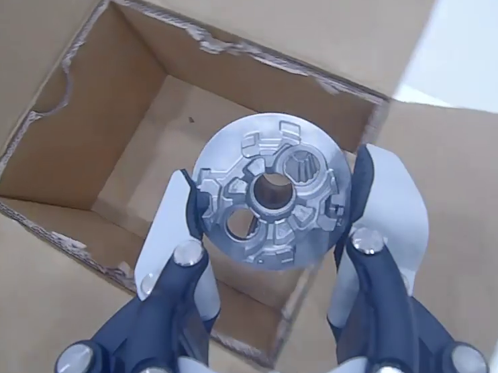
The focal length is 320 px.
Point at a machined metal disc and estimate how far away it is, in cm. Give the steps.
Pixel: (268, 233)
Opposite edges: (271, 113), (271, 270)
Span in pixels = 270 − 113 = 157 px
Physical span ≈ 5.6 cm
Depth = focal length × physical span ÷ span in pixels = 320 × 5.6 ÷ 157 = 11.4 cm
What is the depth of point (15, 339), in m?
0.236
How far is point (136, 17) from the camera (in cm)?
33.5
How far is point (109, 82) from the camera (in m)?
0.377
